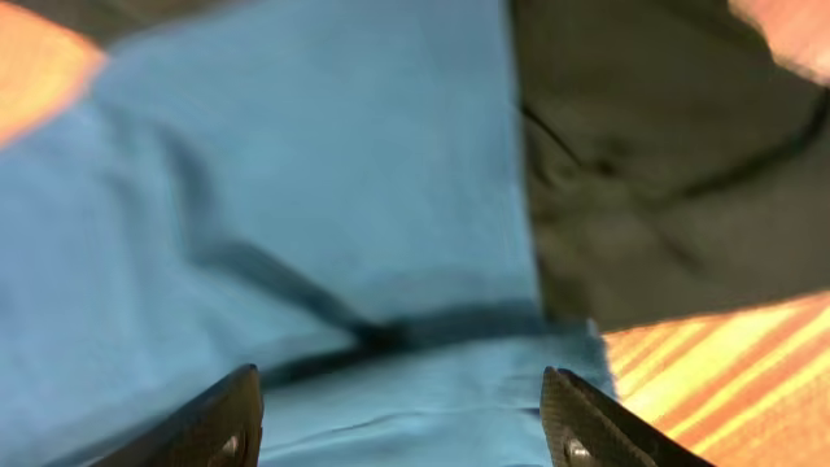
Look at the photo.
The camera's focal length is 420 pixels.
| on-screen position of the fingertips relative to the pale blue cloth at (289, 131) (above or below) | below |
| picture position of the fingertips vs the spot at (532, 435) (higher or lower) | higher |
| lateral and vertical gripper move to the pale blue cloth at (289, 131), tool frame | 61 mm left / 30 mm up |
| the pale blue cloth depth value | 209 mm |
